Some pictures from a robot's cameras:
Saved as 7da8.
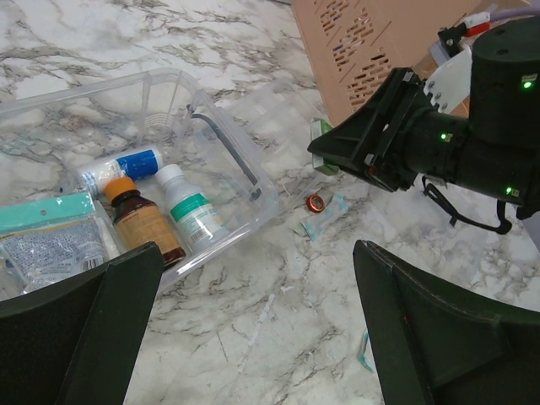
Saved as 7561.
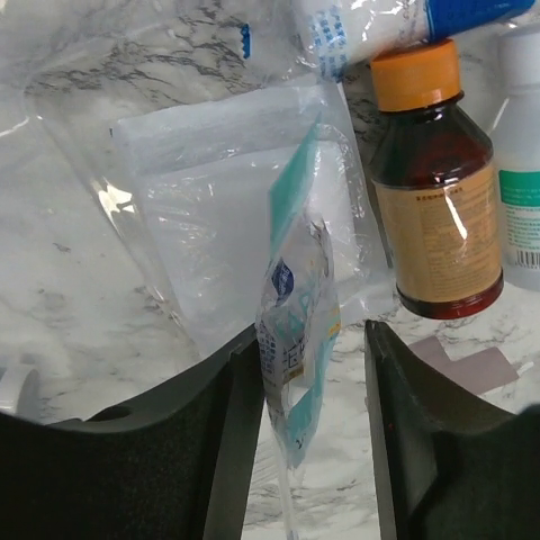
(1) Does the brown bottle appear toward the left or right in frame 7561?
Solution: Right
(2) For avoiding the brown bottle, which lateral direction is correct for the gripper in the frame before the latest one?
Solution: Right
